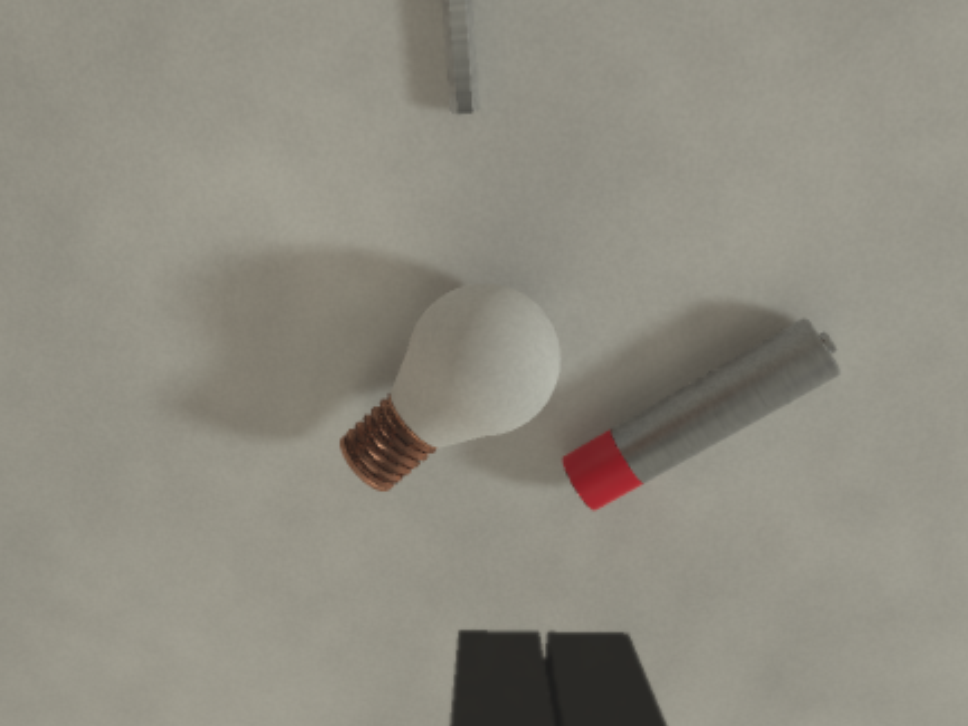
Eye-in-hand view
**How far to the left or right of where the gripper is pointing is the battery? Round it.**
Just about 3 cm to the right.

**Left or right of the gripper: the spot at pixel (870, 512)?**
The spot at pixel (870, 512)? right.

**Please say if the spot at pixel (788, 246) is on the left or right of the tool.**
Right for the spot at pixel (788, 246).

